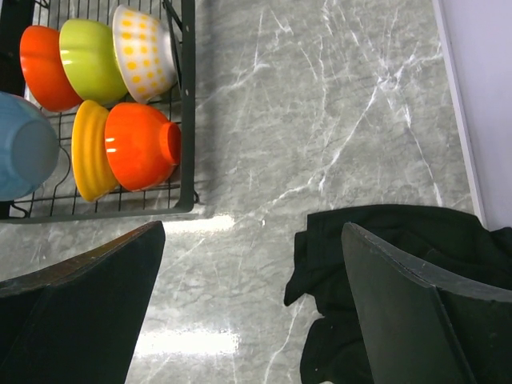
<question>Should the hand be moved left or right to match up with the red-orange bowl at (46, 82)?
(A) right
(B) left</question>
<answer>B</answer>
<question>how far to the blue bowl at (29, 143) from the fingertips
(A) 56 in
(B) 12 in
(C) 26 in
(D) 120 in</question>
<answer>B</answer>
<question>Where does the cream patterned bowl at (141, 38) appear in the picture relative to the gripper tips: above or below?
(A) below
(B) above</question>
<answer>B</answer>
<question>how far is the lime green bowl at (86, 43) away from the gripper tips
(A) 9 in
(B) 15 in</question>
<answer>B</answer>
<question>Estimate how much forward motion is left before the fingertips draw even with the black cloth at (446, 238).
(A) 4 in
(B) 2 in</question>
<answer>A</answer>
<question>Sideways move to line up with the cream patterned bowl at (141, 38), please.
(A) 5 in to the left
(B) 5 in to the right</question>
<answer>A</answer>
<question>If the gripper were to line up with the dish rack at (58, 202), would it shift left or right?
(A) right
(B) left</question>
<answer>B</answer>
